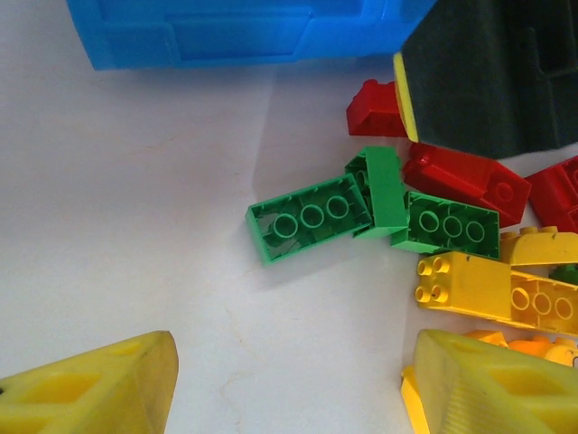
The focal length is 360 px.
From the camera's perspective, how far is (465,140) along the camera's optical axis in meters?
0.118

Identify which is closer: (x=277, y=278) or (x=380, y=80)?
(x=277, y=278)

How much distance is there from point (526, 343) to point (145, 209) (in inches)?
9.42

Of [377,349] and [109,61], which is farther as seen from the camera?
[377,349]

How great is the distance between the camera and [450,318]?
22.0 cm

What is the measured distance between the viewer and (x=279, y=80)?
0.768 feet

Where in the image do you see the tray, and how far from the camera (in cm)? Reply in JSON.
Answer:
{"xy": [226, 36], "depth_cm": 18.3}

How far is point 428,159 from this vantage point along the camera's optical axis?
0.698 feet

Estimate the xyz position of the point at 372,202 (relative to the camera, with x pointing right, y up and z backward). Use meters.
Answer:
(0.045, 0.007, -0.192)

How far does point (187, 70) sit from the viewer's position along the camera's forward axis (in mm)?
220

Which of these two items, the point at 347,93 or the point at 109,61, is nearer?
the point at 109,61

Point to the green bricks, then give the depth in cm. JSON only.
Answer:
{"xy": [312, 217], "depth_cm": 19.7}

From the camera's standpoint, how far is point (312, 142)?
8.98 inches

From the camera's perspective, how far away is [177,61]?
0.619 feet

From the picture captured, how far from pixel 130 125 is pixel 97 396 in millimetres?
175

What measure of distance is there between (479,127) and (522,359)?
71mm

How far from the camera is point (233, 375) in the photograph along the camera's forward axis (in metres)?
0.184

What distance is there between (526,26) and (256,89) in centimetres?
15.9

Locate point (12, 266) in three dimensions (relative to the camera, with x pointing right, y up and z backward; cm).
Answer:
(-13.7, -2.5, -17.3)
